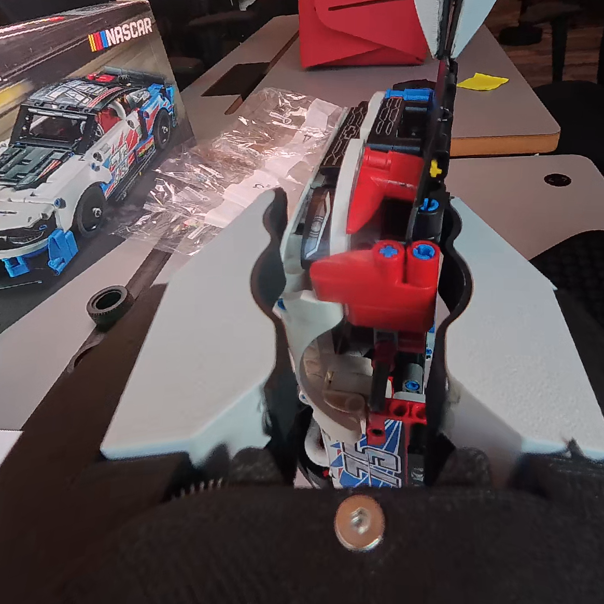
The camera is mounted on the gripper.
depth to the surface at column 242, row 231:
11.3 cm
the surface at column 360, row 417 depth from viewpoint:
14.6 cm
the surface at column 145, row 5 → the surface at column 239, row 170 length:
23.3 cm
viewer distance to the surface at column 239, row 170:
59.7 cm
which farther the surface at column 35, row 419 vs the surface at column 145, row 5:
the surface at column 145, row 5
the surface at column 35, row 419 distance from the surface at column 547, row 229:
52.4 cm
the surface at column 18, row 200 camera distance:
47.7 cm
